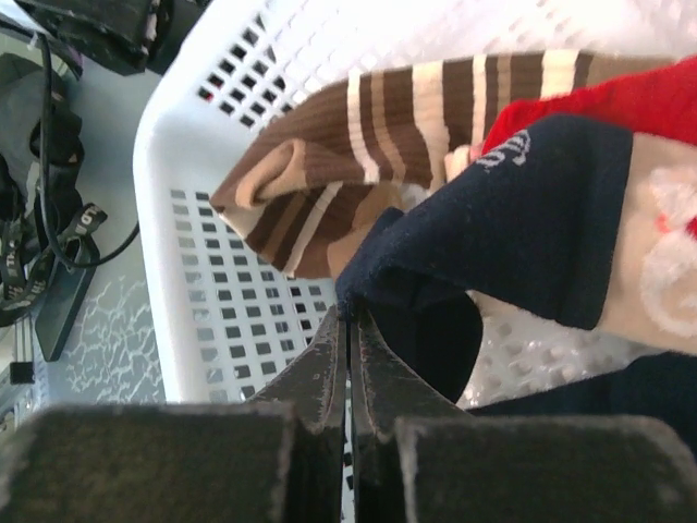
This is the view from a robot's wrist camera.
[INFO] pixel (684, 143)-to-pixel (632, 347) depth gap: 1.3 inches
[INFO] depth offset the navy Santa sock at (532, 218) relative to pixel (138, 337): -11.8 inches
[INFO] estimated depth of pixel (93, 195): 21.3 inches
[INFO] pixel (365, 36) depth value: 9.8 inches
